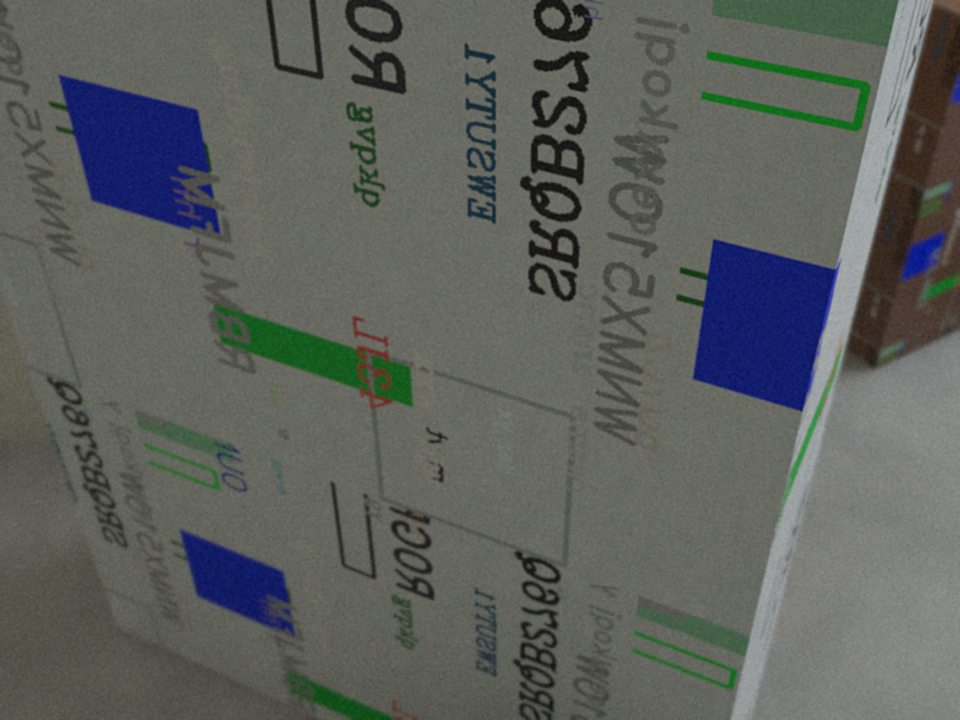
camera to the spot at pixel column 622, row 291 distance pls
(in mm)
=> 204 mm
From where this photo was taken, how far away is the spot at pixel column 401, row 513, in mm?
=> 274 mm
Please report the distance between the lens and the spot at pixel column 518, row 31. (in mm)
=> 182 mm
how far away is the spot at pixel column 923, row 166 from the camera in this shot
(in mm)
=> 424 mm
